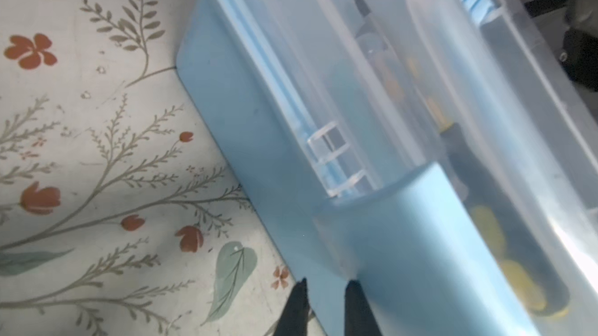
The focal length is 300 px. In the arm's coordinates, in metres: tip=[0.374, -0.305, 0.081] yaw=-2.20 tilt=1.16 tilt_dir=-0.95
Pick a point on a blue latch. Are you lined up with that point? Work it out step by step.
Blue latch: pixel (431, 278)
Going straight down, the gripper lands at: (323, 301)
Gap right in the picture: about 0.005 m
Gap up in the picture: about 0.002 m
Picture right, in the arm's axes = (cos(yaw), sin(yaw)) = (cos(-2.20), sin(-2.20)) = (-0.589, -0.808)
Picture up, in the arm's axes = (-sin(yaw), cos(yaw)) = (0.808, -0.589)
Move = gap right * picture right + gap up * picture up = 0.005 * (-0.589, -0.808) + 0.002 * (0.808, -0.589) = (-0.001, -0.005) m
Target = tip + move = (0.374, -0.305) + (-0.001, -0.005) = (0.373, -0.310) m
Distance to move = sqrt((-0.001)^2 + (-0.005)^2) = 0.005 m
Lined up (within 0.02 m)? 0.005 < 0.02, so yes
